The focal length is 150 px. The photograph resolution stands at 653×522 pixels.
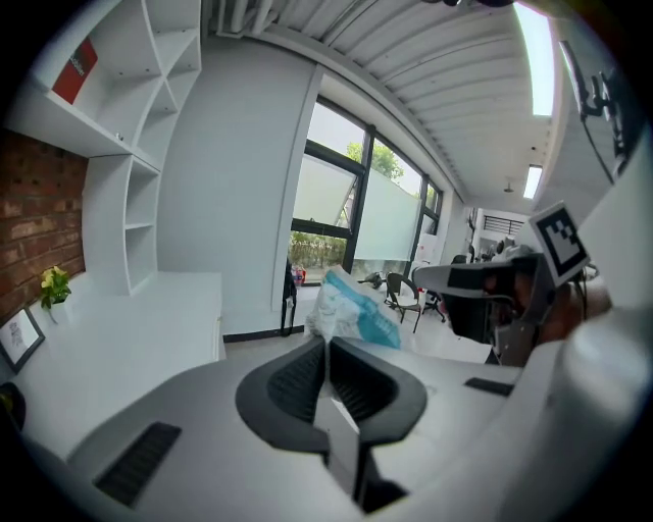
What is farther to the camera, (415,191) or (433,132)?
(415,191)

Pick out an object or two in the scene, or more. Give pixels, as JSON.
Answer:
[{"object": "wrapper", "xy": [352, 307]}]

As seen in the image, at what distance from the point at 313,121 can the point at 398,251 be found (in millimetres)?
2568

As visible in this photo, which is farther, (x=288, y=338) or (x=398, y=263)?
(x=398, y=263)

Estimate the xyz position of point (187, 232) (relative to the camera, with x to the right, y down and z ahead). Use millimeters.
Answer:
(-962, -184, 831)

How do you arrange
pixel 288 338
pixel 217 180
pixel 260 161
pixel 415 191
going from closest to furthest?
pixel 217 180
pixel 260 161
pixel 288 338
pixel 415 191

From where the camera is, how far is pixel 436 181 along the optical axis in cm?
302.0

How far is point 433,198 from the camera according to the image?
10.838ft

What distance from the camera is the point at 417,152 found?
2.134 meters

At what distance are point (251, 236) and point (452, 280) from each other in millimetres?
1225

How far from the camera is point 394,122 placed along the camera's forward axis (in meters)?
1.611

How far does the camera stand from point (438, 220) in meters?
3.518

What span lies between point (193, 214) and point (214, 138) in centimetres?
56.2

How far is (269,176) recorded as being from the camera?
3.496 feet

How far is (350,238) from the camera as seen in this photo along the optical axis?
82.81 inches

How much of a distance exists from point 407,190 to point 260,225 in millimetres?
2775

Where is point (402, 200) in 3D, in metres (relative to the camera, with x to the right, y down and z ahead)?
(1.373, -1.095, 2.563)

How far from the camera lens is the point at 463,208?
3.761 m
